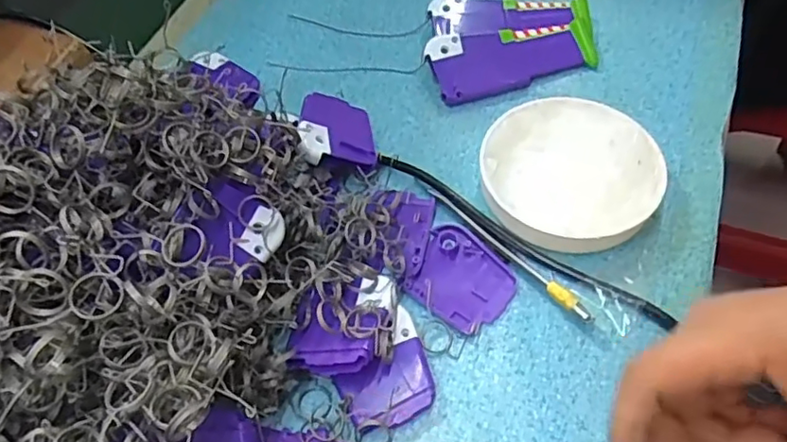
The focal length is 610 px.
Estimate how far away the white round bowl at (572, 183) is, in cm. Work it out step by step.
Edge pixels: (480, 174), (667, 174)
Actual span ≈ 11.5 cm
Span in pixels = 667 - 480 = 187 px
Depth = focal length × actual span / span in pixels = 610 × 11.5 / 187 = 37.5 cm
